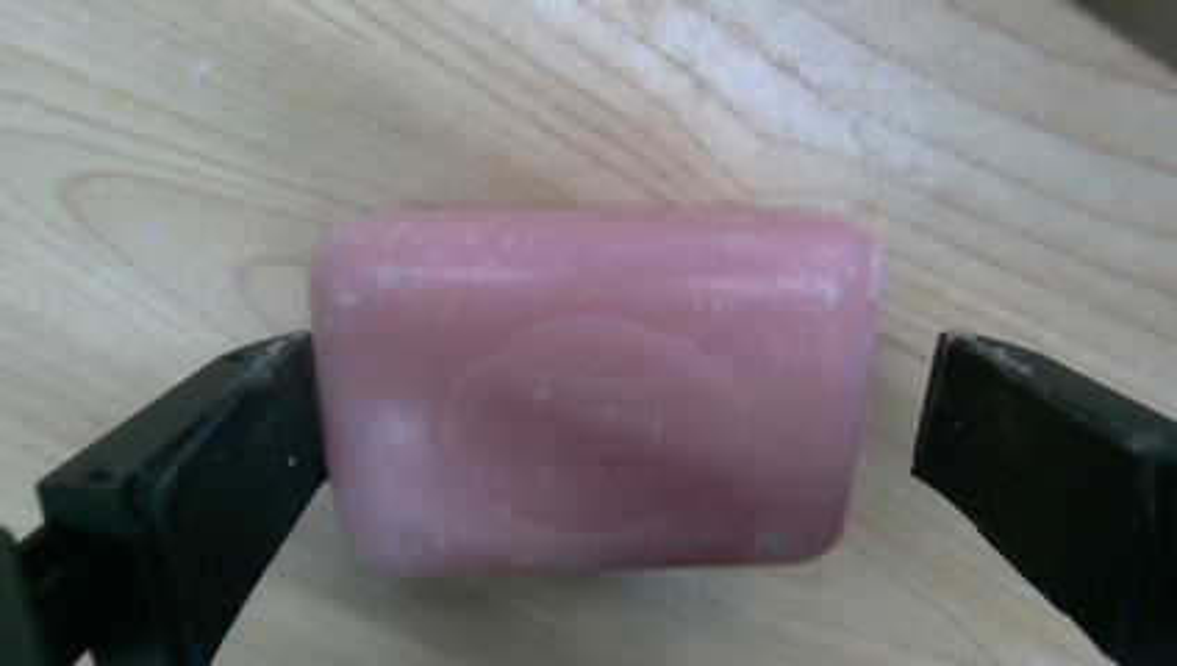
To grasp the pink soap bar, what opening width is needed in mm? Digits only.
45
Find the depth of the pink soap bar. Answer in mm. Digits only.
71
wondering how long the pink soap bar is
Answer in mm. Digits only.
66
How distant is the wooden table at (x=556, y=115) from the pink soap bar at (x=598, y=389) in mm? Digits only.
50
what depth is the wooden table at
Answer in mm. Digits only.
97
